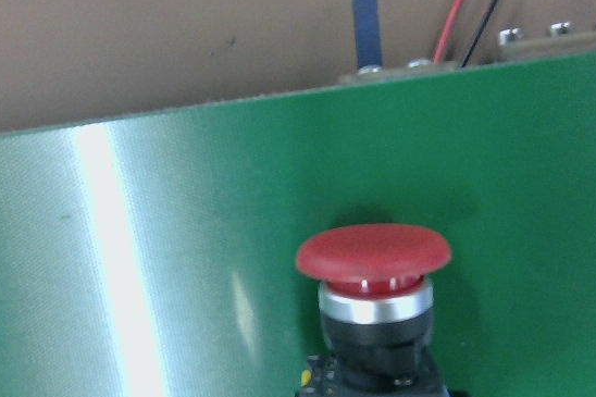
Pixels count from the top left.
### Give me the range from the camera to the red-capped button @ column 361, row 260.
12.7 cm.

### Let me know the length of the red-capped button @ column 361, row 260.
4.0 cm.

